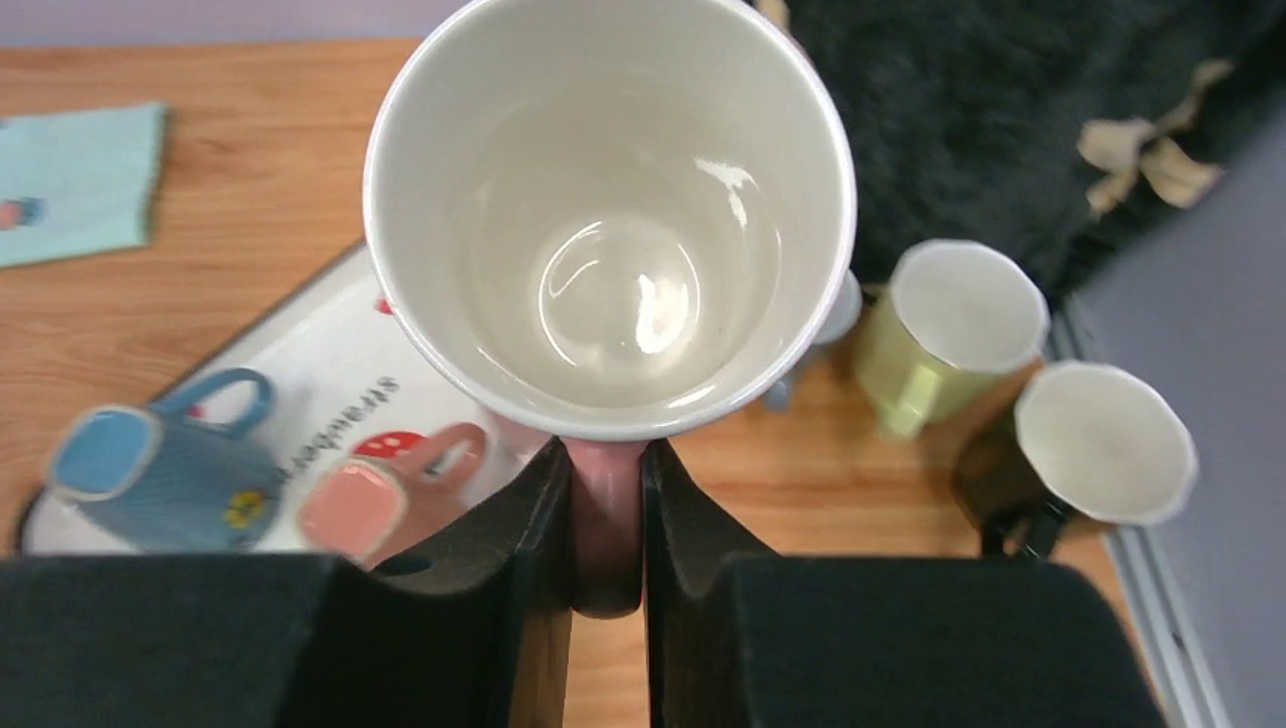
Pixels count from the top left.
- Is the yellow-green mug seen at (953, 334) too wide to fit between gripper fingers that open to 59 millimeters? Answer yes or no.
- yes
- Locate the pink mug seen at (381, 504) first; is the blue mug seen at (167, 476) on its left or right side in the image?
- left
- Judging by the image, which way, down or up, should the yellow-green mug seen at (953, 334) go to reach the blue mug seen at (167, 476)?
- down
